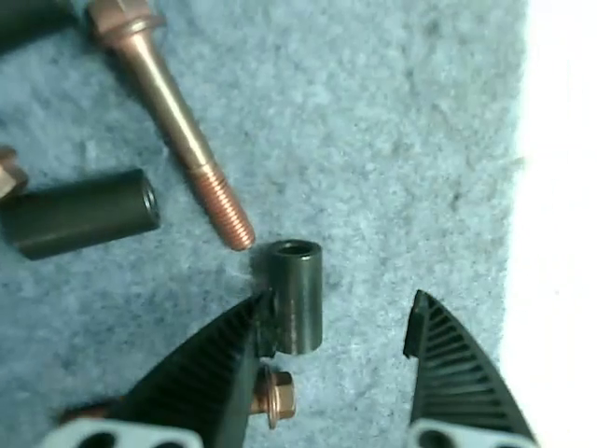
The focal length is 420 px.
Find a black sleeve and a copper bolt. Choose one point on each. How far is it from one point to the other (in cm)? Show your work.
Black sleeve: at (297, 297), depth: about 13.2 cm
Copper bolt: at (173, 112), depth: about 11.2 cm
Gap across the image: about 6.2 cm
Depth gap = 13.2 - 11.2 = 2.0 cm
Distance = sqrt(gap across the image^2 + depth gap^2) = sqrt(6.2^2 + 2.0^2) = 6.5 cm
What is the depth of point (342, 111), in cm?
13.7
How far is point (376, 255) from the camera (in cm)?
15.5
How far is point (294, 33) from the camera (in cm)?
12.6
